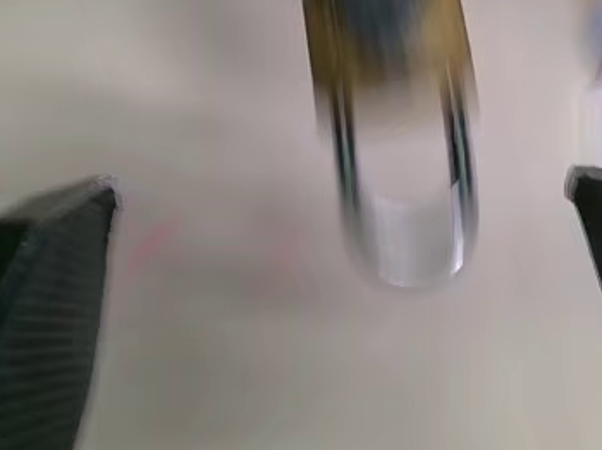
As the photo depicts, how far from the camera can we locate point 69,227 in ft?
0.268

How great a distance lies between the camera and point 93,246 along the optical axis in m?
0.091

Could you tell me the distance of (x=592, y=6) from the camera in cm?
44.2

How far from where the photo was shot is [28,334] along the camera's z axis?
6.9 centimetres

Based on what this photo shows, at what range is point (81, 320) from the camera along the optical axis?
8.4 cm

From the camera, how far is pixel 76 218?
8.4 centimetres
